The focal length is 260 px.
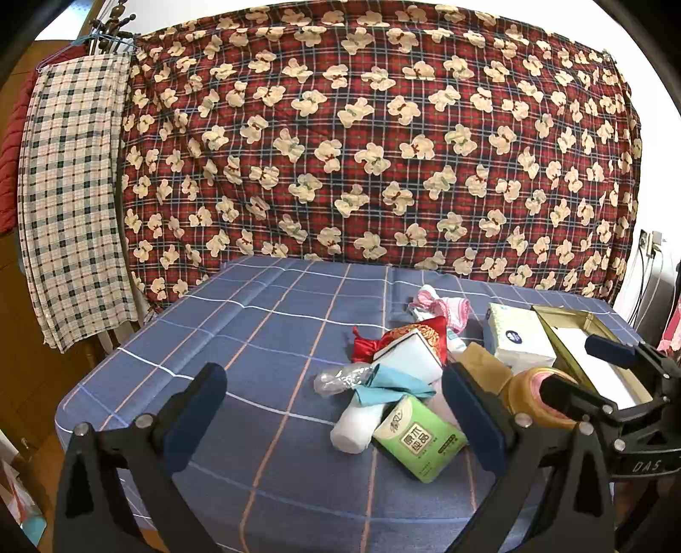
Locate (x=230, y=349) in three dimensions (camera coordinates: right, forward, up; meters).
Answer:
(-0.134, 0.315, -0.076)

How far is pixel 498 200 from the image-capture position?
1.631 feet

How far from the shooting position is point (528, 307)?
46.9 centimetres

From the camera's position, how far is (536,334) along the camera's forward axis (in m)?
0.271

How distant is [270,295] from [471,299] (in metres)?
0.401

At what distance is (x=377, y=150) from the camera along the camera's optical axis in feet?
1.617

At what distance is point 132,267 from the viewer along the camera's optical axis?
0.678m

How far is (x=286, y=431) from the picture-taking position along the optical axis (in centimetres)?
21.3

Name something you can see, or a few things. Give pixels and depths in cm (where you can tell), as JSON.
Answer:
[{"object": "checked cloth", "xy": [72, 192]}, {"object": "blue checked sheet", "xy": [256, 340], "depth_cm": 33.6}, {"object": "pink frilled cloth", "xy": [443, 306], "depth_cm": 36.1}, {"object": "red embroidered pouch", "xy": [428, 336]}, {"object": "green tissue pack", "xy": [419, 440], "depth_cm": 17.3}, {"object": "white roll", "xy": [356, 426], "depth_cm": 19.5}]

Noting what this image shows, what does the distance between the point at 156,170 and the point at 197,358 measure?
646mm

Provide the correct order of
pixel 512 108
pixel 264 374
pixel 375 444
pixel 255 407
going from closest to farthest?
pixel 375 444
pixel 255 407
pixel 264 374
pixel 512 108

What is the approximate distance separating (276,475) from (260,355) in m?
0.164

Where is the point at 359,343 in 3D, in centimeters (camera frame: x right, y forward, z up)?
(3.1, 30.4, -6.3)

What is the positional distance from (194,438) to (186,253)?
76.1 centimetres

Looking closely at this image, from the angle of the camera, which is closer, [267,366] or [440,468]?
[440,468]

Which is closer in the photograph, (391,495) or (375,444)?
(391,495)

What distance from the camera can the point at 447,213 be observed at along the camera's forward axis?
0.533 m

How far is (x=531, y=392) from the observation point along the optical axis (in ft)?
0.602
